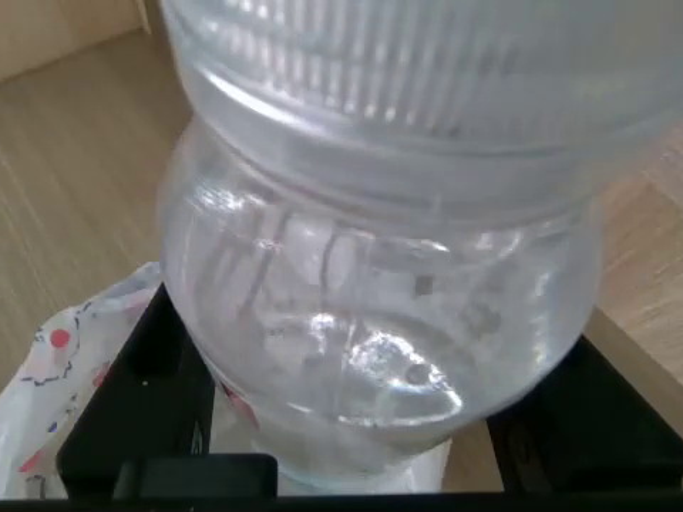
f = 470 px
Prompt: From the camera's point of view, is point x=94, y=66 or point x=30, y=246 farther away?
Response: point x=94, y=66

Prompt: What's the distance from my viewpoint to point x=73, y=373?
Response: 26.7cm

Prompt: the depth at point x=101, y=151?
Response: 41.5cm

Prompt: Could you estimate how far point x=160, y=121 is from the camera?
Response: 44.1cm

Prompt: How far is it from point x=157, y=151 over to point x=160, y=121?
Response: 3.8cm

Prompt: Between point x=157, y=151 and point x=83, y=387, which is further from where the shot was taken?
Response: point x=157, y=151

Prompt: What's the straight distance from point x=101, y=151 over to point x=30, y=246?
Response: 11.2cm

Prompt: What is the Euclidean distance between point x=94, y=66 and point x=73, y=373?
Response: 35.1cm

